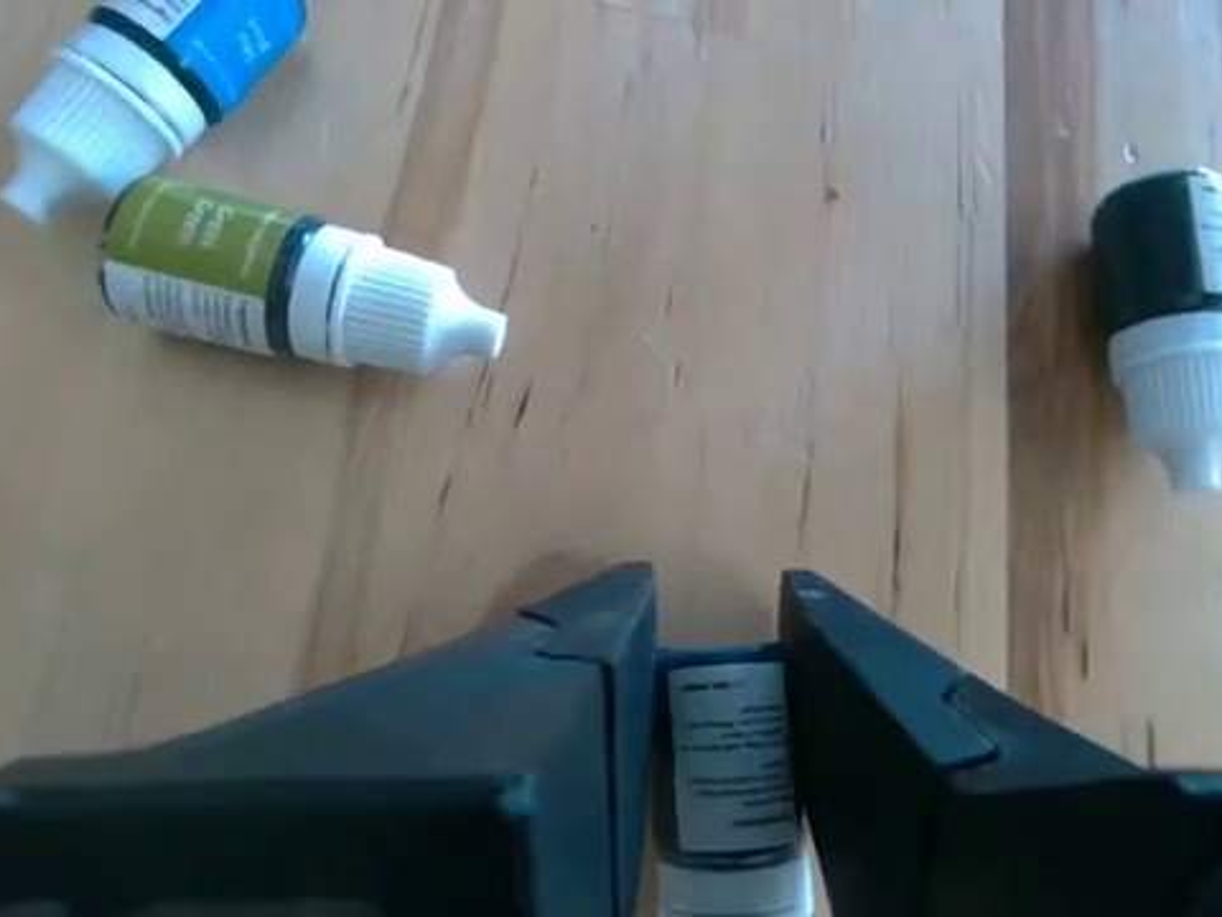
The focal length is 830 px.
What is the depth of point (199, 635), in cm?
9.5
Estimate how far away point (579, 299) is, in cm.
11.2
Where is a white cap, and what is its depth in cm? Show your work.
Location: (1182, 355)
Edge pixels: (1182, 314), (1182, 490)
Size in the image = 490 - 314 = 176 px
Physical size ~ 2.5 cm
Depth = focal length * physical size / size in the image = 830 * 2.5 / 176 = 11.8 cm
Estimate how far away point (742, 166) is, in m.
0.120
